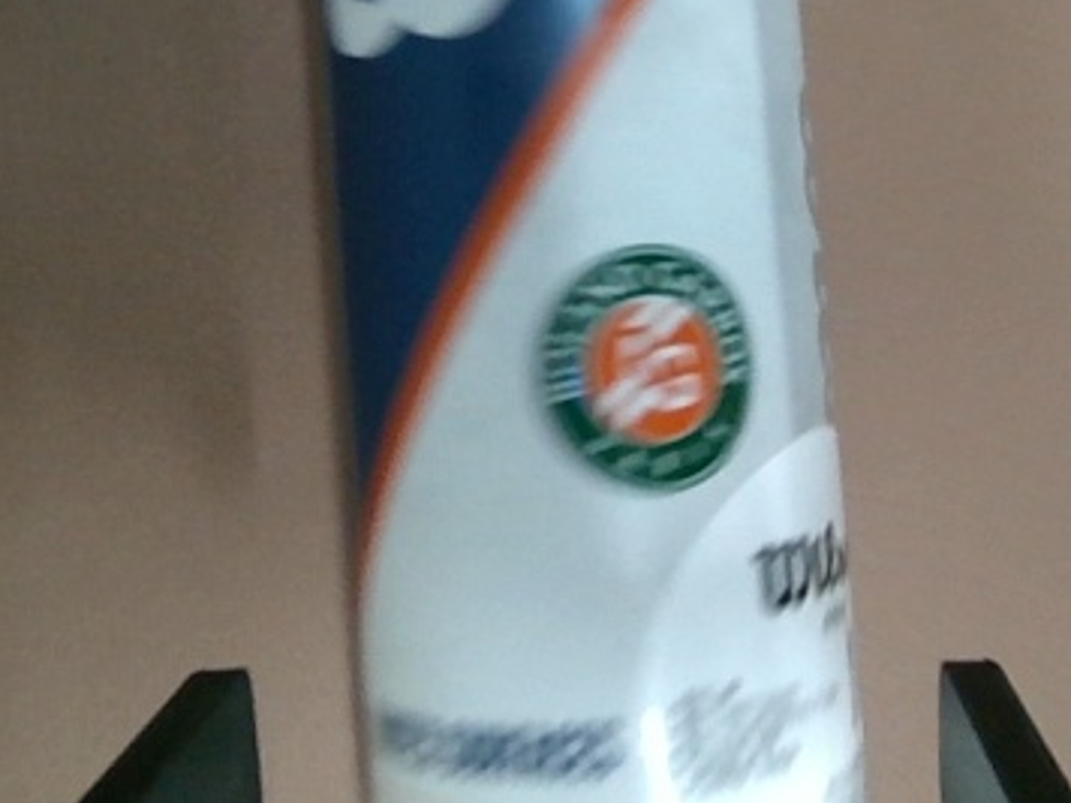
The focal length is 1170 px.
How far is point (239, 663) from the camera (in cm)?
20.3
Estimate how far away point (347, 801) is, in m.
0.206
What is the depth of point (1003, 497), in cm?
23.3
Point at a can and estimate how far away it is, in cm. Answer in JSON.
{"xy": [615, 756], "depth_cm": 14.0}
